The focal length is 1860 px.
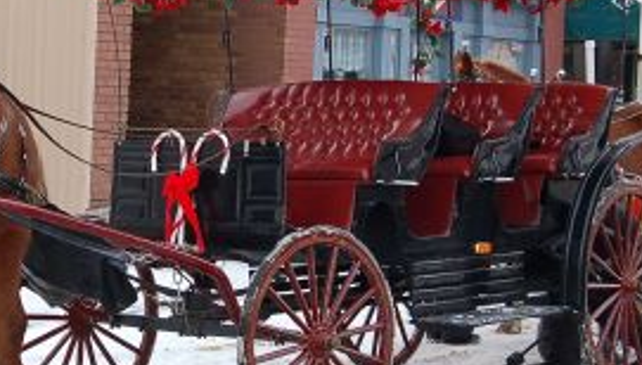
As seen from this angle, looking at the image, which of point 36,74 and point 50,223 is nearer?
point 50,223

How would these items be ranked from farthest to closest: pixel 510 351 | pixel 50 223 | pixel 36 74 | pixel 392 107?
pixel 36 74 → pixel 510 351 → pixel 392 107 → pixel 50 223

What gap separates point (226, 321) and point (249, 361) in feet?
1.80

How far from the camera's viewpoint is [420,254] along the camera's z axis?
373 inches

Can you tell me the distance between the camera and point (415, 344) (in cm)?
1113

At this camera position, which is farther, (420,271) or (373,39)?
(373,39)

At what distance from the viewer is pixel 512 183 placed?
10179 millimetres

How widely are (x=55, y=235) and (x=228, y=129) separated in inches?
69.5

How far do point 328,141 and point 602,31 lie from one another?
44.9ft

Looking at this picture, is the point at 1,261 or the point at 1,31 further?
the point at 1,31

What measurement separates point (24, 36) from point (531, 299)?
7.64 meters

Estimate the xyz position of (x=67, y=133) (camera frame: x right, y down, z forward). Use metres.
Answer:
(-2.27, -0.43, 16.52)

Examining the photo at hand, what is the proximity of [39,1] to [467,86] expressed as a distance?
702cm

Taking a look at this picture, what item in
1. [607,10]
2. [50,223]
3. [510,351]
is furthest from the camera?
[607,10]

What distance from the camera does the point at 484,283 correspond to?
389 inches

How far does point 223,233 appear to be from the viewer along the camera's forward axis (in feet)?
28.8

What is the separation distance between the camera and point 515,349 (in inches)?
478

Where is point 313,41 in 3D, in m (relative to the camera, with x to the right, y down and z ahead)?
(-0.07, -1.39, 18.27)

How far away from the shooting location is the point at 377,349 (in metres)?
8.83

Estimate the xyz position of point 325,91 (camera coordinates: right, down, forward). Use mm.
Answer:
(25, -478, 9745)

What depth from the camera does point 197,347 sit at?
11762 mm

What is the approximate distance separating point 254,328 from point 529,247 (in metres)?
2.73

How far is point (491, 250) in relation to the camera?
9973 millimetres
